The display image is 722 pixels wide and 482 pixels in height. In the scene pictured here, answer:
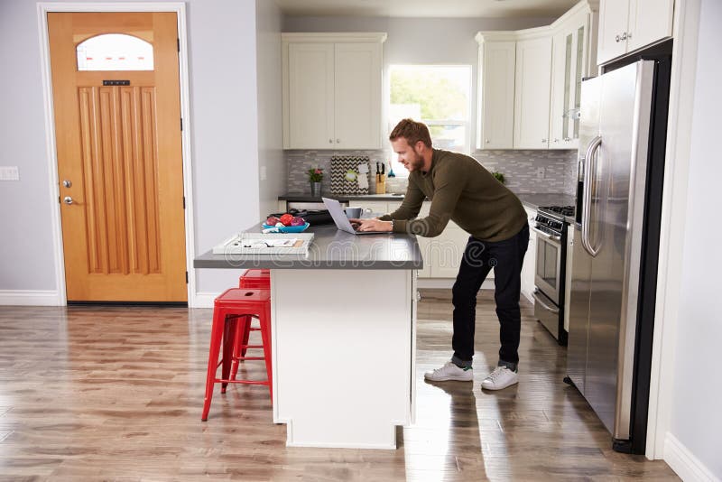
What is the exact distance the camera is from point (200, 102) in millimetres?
4902

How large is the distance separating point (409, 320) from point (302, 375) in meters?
0.53

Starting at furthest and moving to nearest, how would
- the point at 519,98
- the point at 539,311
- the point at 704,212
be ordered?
the point at 519,98 > the point at 539,311 > the point at 704,212

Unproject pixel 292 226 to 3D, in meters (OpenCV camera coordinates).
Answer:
(-0.34, -0.07, 2.99)

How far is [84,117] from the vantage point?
4.95 m

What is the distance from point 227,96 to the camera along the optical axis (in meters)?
4.89

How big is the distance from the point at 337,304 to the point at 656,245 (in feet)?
4.43

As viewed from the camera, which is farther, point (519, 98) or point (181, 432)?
point (519, 98)

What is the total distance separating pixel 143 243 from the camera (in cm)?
511

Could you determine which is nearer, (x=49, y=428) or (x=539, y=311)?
(x=49, y=428)

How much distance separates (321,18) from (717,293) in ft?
15.7

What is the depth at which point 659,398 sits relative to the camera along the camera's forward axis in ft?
8.41

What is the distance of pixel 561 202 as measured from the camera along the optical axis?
16.7ft

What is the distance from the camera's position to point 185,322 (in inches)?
185

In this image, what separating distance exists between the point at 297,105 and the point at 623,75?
12.4 feet

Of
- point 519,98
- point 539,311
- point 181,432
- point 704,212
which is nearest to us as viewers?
point 704,212

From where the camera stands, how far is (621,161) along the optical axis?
8.41 feet

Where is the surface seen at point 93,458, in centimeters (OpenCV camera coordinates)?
(-115, 94, 261)

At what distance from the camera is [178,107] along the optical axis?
4898 mm

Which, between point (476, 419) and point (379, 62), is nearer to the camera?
point (476, 419)

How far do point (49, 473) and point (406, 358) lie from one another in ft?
5.07

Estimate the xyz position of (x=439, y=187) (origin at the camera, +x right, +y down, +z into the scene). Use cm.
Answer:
(37, -25, 283)

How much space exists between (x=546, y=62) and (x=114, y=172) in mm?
3821
